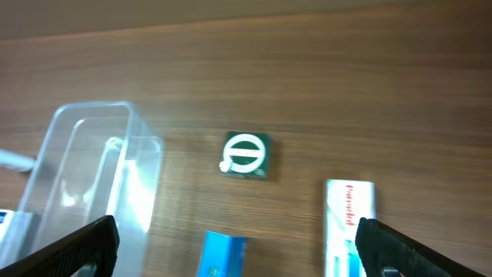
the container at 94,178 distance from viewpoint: 16.1 in
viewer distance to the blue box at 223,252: 9.9 in
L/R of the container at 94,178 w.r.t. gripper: left
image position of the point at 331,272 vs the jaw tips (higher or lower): lower
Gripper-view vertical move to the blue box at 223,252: down
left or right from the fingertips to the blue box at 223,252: left
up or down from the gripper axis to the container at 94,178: down
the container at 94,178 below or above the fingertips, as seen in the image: above
